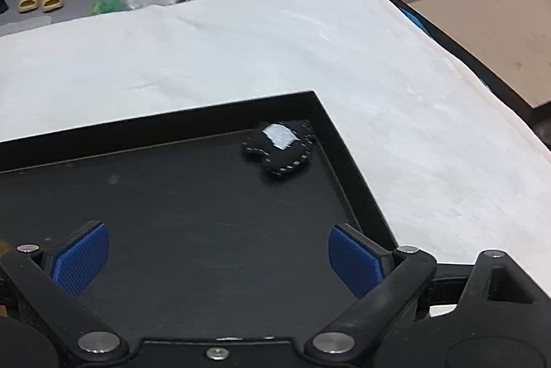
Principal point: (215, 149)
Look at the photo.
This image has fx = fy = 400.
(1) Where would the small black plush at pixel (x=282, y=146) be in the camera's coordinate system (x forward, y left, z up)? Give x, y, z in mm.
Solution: (313, -51, -11)
